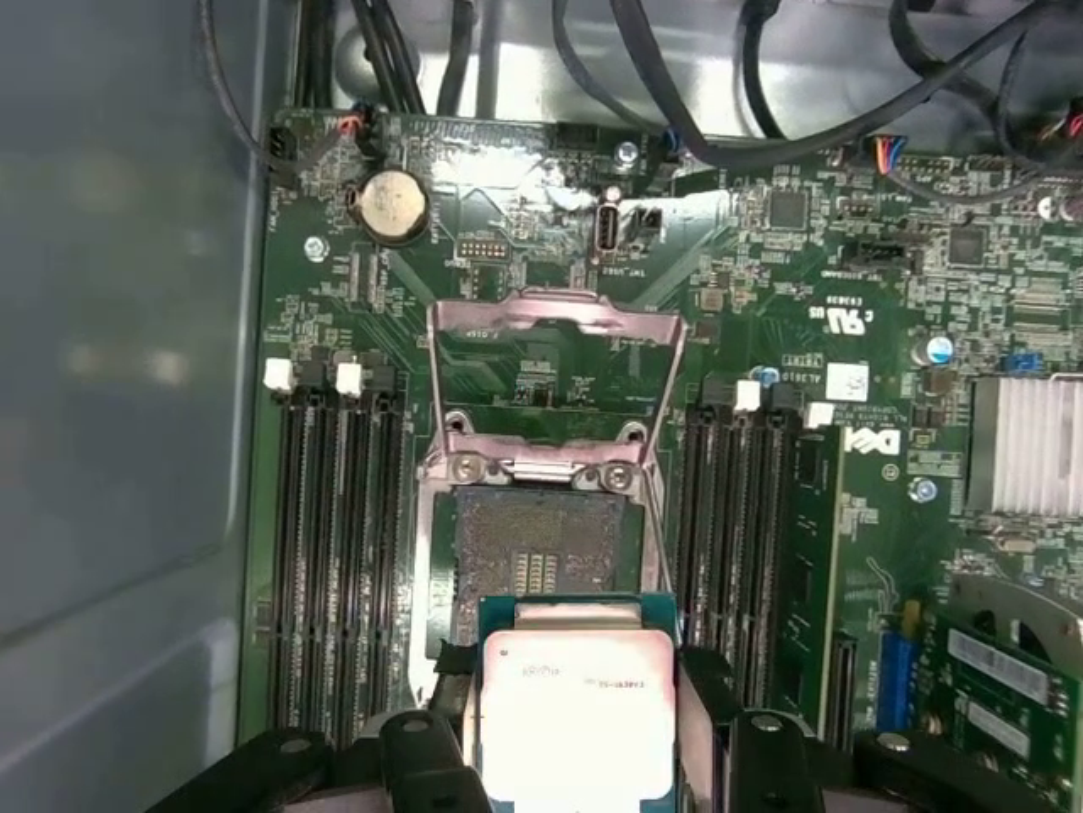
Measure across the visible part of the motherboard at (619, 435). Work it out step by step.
Actual size ≈ 22.6 cm
Opposite edges: (255, 423), (971, 448)
Apparent size = √((971 - 255)² + (448 - 423)²) = 716 px
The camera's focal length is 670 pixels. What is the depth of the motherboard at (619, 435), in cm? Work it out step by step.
Distance from the camera = focal length × actual size / apparent size = 670 × 22.6 / 716 = 21.1 cm
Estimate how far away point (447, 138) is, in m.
0.209
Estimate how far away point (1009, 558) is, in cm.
21.3
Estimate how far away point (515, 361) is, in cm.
21.0
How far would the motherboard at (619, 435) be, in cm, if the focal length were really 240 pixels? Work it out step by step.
Distance from the camera = focal length × actual size / apparent size = 240 × 22.6 / 716 = 7.6 cm
